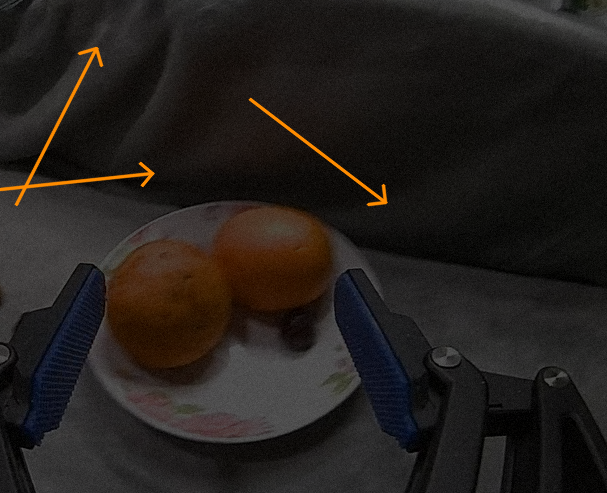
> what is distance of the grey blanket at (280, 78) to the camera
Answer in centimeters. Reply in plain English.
Estimated at 24.9 centimetres.
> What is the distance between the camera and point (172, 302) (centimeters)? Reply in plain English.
Estimated at 19.7 centimetres.
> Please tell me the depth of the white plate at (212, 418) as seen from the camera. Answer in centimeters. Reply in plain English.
19.9 centimetres.
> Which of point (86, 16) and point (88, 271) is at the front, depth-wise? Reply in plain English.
Going with point (88, 271).
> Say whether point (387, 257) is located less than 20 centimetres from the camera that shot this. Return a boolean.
false
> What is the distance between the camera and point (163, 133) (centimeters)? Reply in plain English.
Point (163, 133) sits about 28.5 centimetres away.
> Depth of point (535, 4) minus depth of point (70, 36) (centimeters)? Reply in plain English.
By about 6.2 centimetres.
